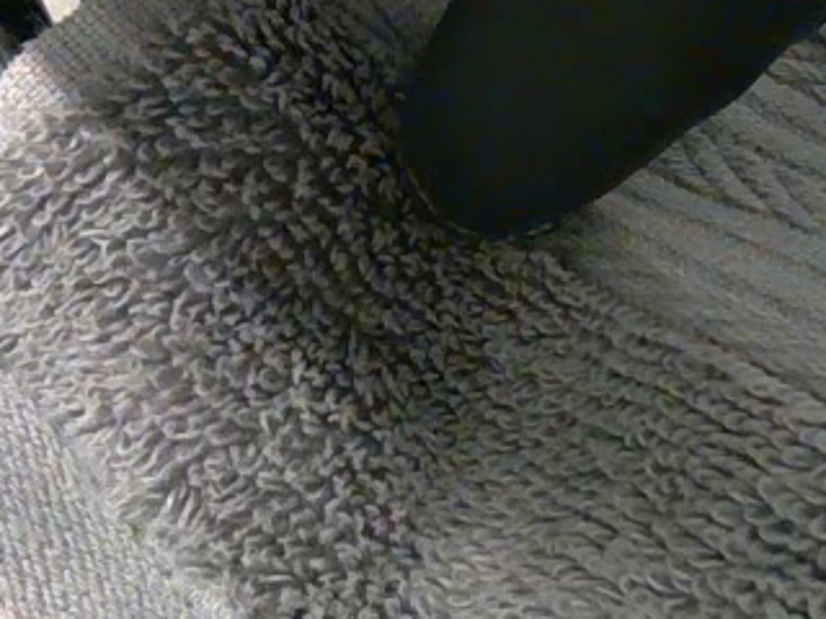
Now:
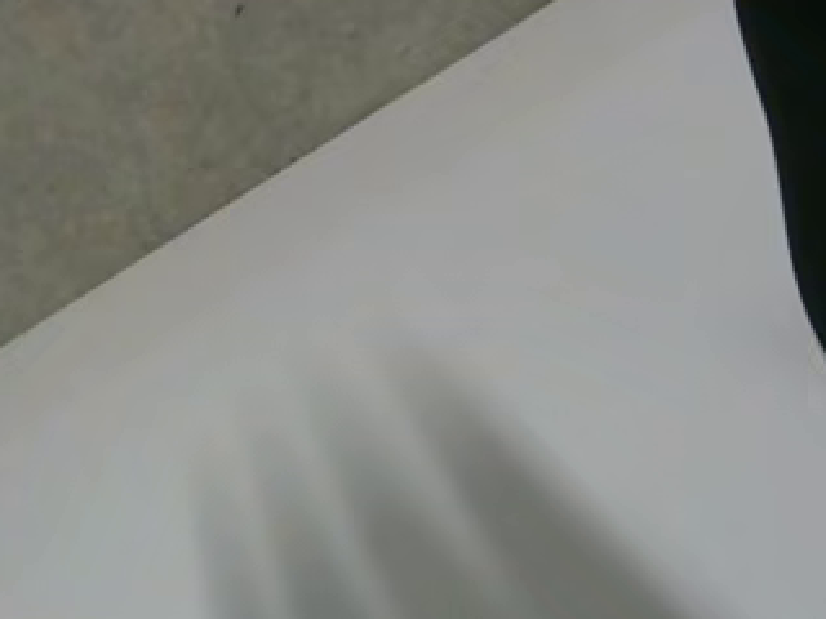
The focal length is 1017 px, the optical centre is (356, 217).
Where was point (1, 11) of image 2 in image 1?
out of view
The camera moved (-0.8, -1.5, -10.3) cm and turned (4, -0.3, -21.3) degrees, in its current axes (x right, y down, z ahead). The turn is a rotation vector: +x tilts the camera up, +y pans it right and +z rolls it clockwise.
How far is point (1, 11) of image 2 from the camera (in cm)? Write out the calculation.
Match in image 1: out of view, so can't triangulate
Depth ≈ 58.7 cm
